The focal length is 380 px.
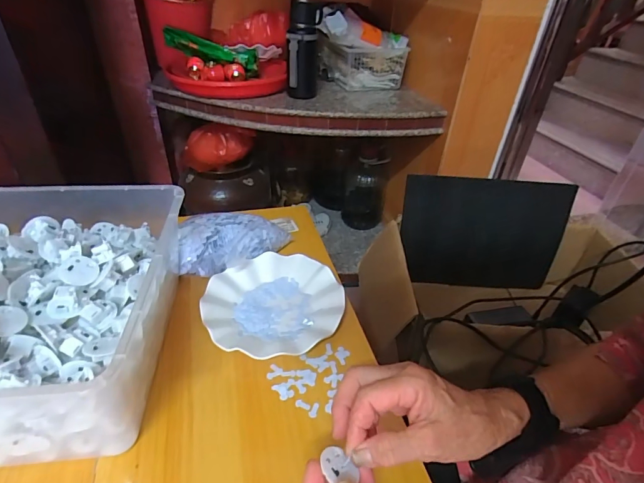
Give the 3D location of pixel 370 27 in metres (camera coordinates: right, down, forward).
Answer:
(0.132, -0.581, 1.029)

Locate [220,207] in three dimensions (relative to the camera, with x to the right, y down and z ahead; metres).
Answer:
(-0.319, -0.107, 1.189)

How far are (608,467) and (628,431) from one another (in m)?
0.031

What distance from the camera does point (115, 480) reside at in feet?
1.114

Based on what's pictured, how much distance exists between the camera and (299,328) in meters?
0.480

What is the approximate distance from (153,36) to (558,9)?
109.4cm

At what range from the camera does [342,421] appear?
310 millimetres

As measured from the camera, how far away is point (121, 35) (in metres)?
1.008

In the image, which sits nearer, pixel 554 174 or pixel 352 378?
pixel 352 378

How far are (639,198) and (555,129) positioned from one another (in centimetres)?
49.8

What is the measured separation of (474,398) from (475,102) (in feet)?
2.859

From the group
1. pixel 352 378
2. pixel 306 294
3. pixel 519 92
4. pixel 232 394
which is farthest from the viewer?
pixel 519 92

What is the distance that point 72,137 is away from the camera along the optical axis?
1051mm

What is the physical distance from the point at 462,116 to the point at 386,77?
0.259m

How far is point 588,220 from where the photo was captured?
170.1cm

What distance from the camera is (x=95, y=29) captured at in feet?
3.145

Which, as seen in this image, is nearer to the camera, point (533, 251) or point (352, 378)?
point (352, 378)

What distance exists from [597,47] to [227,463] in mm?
2808

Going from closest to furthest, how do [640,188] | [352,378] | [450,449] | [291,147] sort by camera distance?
[450,449] < [352,378] < [291,147] < [640,188]

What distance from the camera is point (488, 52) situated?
88.3cm

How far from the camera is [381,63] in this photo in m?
1.073

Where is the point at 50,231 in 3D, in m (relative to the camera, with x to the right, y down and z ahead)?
(-0.292, -0.011, 0.408)

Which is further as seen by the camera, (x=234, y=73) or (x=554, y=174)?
(x=554, y=174)
